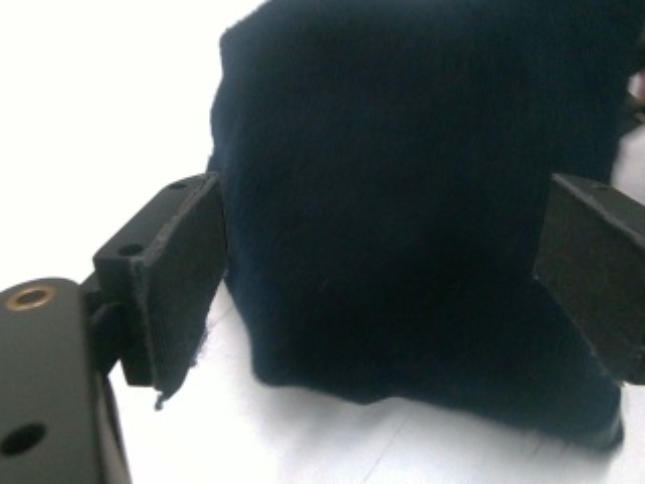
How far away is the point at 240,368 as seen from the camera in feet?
0.631

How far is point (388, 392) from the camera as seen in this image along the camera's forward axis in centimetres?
18.3

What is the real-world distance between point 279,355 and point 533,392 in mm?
103

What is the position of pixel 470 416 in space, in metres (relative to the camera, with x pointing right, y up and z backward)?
(0.064, -0.076, -0.185)

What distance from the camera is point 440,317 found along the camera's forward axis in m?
0.166

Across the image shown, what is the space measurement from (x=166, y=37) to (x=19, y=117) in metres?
0.116

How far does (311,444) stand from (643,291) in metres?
0.140

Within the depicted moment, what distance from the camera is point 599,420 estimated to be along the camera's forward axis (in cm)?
17.0

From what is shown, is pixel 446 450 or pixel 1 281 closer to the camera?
pixel 446 450

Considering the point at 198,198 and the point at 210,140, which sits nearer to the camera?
the point at 198,198

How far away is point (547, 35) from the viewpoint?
13.5 cm

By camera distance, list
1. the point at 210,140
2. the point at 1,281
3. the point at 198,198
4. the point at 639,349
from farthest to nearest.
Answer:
1. the point at 210,140
2. the point at 1,281
3. the point at 198,198
4. the point at 639,349

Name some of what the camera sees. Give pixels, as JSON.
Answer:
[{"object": "cloth", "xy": [412, 202]}]

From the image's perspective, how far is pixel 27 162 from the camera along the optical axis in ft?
0.828

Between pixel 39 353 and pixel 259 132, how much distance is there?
0.392 ft

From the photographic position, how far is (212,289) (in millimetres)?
104

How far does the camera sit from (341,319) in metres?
0.172

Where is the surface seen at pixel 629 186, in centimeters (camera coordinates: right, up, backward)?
(20.0, 3.6, -26.8)
